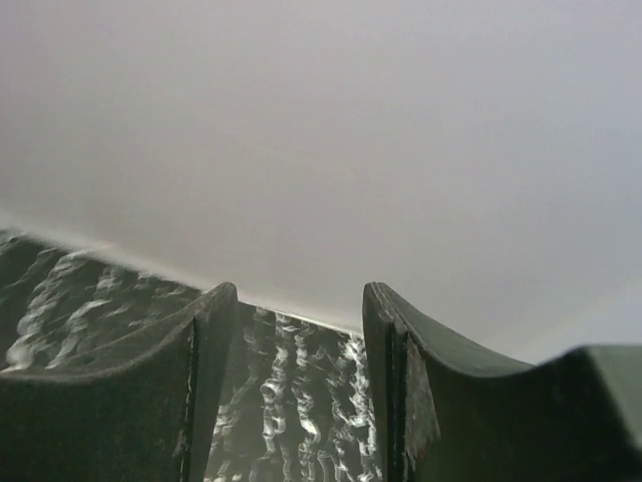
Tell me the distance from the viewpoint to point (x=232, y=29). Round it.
40cm
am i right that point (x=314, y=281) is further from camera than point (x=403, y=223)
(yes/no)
Yes
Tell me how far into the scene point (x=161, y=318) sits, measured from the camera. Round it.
59cm
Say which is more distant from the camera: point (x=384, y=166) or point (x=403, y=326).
Point (x=384, y=166)
